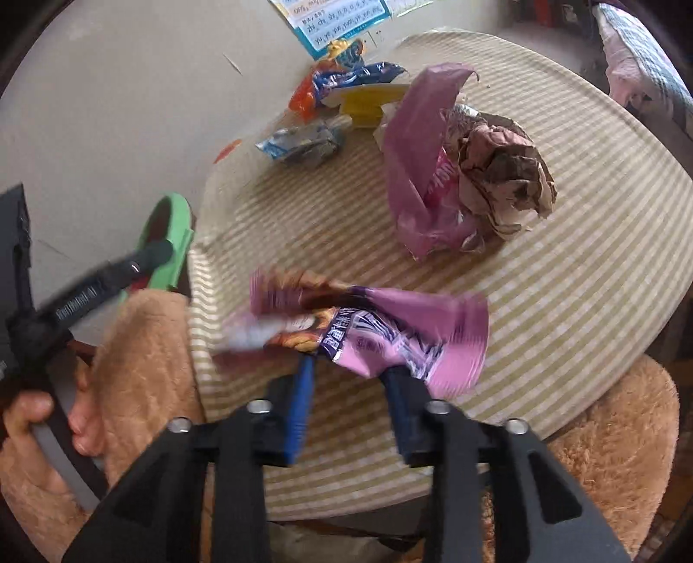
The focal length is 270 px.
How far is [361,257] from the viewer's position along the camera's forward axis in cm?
19.2

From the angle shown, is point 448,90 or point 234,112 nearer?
point 448,90

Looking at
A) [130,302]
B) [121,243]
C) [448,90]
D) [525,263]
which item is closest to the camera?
[448,90]

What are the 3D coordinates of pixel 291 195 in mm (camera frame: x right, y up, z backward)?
(-56, 96, -250)

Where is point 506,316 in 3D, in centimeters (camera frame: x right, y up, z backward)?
(9.4, -1.4, -13.6)

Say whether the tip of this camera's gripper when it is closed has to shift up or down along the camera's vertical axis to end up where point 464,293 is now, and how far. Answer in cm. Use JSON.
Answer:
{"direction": "up", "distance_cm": 3.5}

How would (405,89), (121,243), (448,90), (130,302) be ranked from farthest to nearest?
(121,243) → (130,302) → (405,89) → (448,90)

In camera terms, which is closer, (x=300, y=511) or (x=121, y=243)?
(x=300, y=511)

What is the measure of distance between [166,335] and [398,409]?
0.661 ft

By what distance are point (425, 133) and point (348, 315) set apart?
0.379ft

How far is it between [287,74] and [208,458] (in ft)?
2.555

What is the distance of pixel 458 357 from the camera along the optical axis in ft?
0.390

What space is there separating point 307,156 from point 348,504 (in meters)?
0.299

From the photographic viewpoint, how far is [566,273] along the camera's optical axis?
125 mm

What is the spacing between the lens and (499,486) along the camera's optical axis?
5.1cm

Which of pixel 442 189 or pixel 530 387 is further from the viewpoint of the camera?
pixel 442 189

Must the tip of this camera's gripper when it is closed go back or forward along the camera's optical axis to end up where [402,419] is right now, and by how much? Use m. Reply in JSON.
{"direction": "back", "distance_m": 0.052}

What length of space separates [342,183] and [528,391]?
0.706ft

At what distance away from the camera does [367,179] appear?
0.215m

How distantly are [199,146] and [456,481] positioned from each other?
70.1cm

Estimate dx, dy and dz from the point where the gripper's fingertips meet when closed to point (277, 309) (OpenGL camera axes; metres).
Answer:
(-0.037, 0.027, -0.005)

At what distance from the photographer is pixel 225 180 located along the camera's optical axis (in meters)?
0.328

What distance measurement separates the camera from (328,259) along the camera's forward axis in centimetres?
20.4

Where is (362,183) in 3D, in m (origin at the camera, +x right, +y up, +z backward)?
(0.013, 0.092, -0.215)

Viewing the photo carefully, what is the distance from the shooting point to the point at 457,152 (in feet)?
0.440

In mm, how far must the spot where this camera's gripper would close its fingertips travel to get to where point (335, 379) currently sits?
47

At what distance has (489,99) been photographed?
0.190 metres
